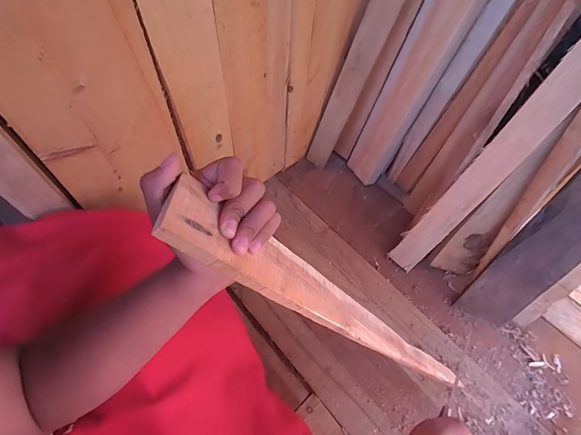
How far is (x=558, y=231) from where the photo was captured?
19.30 inches

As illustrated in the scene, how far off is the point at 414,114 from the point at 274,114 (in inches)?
12.52

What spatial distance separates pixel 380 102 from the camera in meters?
0.714

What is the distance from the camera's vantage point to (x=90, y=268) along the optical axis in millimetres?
410

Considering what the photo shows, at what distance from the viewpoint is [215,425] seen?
38.9cm

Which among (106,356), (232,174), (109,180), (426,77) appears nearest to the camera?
(232,174)

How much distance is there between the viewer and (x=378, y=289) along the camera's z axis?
656 mm

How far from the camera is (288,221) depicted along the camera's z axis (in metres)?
0.718

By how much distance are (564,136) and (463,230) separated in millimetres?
225

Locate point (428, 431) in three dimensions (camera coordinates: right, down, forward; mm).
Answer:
(171, 266, 377)

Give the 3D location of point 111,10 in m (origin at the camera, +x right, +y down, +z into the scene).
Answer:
(-0.191, -0.221, 0.324)

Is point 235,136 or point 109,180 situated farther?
point 235,136

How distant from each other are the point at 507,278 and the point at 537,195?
6.19 inches

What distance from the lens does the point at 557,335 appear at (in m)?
0.635

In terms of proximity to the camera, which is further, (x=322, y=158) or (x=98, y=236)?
(x=322, y=158)

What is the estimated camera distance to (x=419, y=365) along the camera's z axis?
447mm

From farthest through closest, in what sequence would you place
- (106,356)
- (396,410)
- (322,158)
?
(322,158) → (396,410) → (106,356)

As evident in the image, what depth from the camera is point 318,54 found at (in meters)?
0.620

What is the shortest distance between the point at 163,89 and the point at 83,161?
0.497 feet

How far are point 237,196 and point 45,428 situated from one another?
1.055ft

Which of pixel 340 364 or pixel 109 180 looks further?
pixel 340 364

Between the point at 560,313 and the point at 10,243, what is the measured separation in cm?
101.1

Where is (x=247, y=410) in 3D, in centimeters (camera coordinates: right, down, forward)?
(-6.1, 27.3, 42.9)
